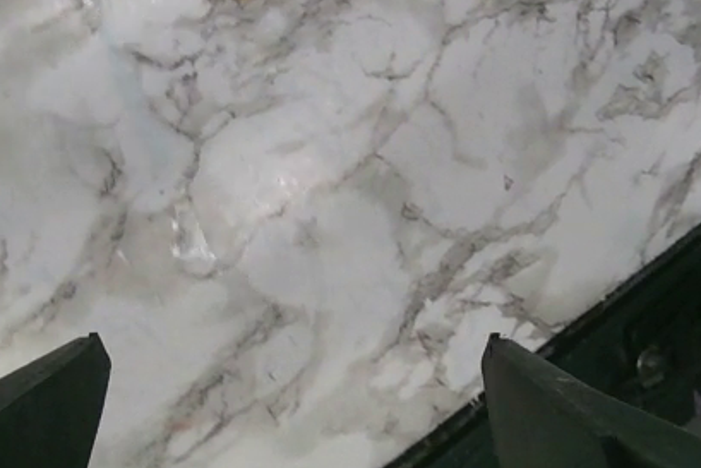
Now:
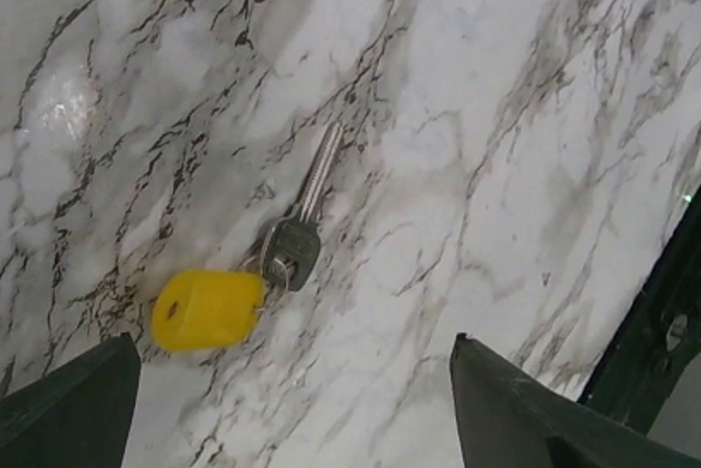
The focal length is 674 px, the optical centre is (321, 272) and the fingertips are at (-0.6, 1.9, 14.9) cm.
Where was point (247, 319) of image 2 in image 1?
out of view
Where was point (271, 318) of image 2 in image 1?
[264, 6]
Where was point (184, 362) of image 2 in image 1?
out of view
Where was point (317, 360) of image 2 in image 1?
[288, 72]
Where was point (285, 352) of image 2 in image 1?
[265, 41]
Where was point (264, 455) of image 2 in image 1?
[224, 115]
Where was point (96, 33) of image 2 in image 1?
out of view
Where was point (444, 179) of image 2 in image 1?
[425, 11]
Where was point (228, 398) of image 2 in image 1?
[213, 40]
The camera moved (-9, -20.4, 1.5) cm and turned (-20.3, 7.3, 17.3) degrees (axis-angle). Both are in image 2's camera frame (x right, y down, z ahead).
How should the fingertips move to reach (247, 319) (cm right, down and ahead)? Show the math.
In image 1: out of view, so can't triangulate
Estimated depth ~ 19.6 cm
Right of the camera = (x - centre x) * depth / focal length = (247 - 321) * 19.6 / 674 = -2.2 cm
Down from the camera = (y - centre y) * depth / focal length = (319 - 272) * 19.6 / 674 = 1.4 cm
Offset = (right, down, depth) - fingertips = (-2.2, 1.4, 19.6) - (-0.6, 1.9, 14.9) = (-1.6, -0.5, 4.7) cm
Is that point where the fingertips would close? no
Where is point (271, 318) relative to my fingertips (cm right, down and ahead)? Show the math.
In image 1: (264, 6)
Lens distortion: small
Corrected for the turn = (264, 6) rotated by (20.3, -7.3, -17.3) degrees = (10, -286)
Shift in y = -286 - 318 = -604 px
Pixels from centre = -286 - 272 = -558 px
Depth = (focal length * move down - pixels from centre * move ahead) / shift = (674 * (-20.4) - (-558) * 1.5) / (-604) = (-13749.6 - (-837)) / (-604) = -12912.6 / (-604) = 21.4 cm
Right of the camera = (x - centre x) * depth / focal length = (271 - 321) * 21.4 / 674 = -1.6 cm
Down from the camera = (y - centre y) * depth / focal length = (318 - 272) * 21.4 / 674 = 1.5 cm
Offset = (right, down, depth) - fingertips = (-1.6, 1.5, 21.4) - (-0.6, 1.9, 14.9) = (-1.0, -0.4, 6.5) cm
Is that point where the fingertips would close? no
